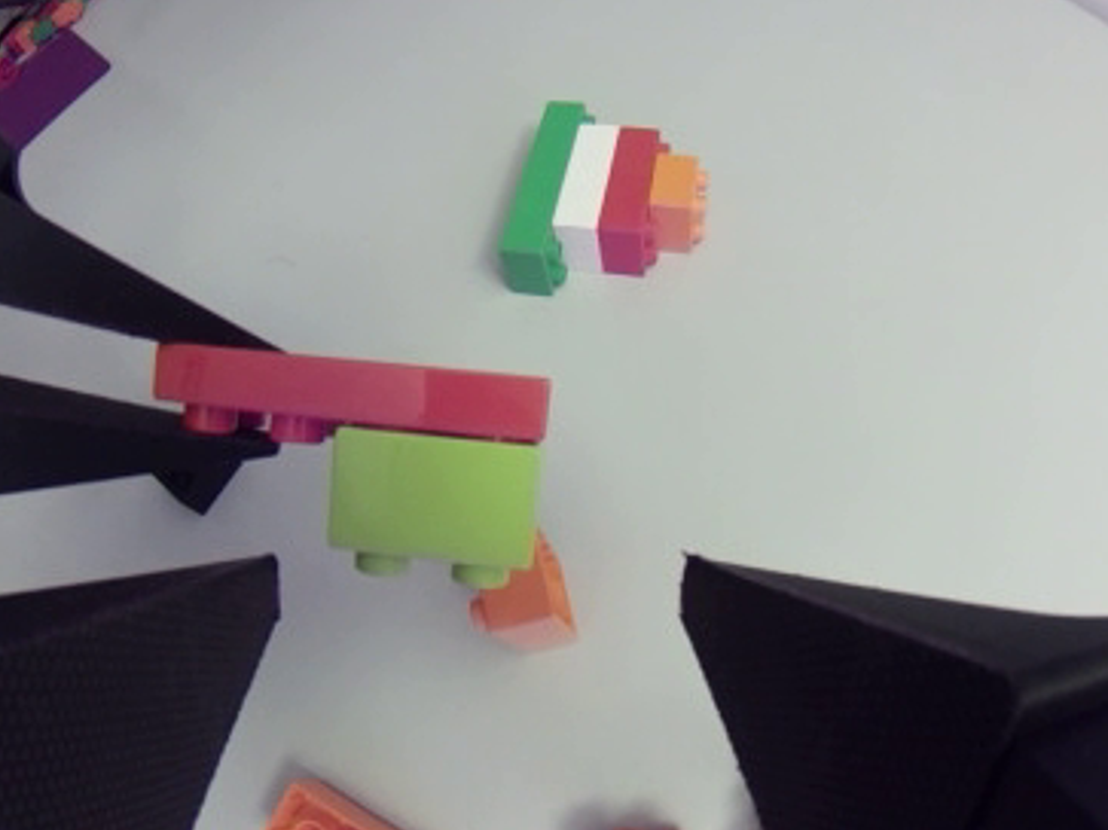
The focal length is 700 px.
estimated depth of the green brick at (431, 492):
10 centimetres
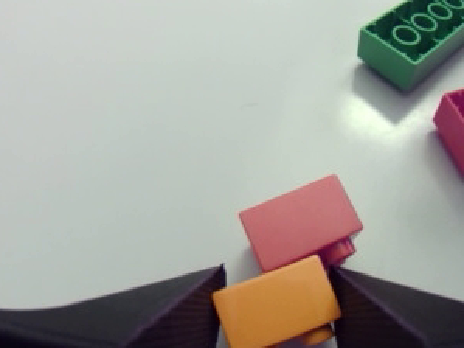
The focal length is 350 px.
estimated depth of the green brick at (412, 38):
15 centimetres
